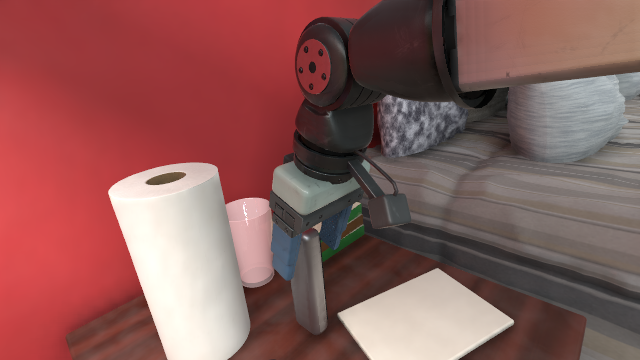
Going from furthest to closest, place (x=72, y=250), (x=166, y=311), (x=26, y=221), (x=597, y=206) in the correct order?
(x=597, y=206)
(x=72, y=250)
(x=26, y=221)
(x=166, y=311)

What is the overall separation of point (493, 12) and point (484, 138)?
0.882 meters

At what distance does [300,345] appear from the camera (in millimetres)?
394

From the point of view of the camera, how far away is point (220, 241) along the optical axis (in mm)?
349

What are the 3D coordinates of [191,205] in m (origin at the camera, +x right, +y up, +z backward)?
(-0.130, -0.026, -0.311)

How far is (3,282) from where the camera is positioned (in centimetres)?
39.7

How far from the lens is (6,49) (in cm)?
36.0

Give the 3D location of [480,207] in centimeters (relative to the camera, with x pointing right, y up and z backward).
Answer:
(31.3, -5.4, -59.9)

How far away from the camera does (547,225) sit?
0.526 metres

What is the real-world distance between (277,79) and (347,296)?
445mm

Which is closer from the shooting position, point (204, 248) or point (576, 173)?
point (204, 248)

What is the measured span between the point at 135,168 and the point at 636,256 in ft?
2.506

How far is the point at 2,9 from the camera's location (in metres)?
0.352

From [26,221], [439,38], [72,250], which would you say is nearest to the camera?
[439,38]

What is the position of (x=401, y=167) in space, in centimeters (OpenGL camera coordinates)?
(20.0, 3.1, -75.6)

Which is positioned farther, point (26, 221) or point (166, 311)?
point (26, 221)

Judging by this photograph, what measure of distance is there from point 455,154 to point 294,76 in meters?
0.459

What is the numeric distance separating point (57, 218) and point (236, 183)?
0.279 m

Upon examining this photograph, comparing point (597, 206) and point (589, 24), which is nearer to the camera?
point (589, 24)

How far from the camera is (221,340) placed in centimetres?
37.1

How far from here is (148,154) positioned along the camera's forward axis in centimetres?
49.2

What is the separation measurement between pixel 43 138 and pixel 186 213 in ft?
0.840

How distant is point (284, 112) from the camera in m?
0.674
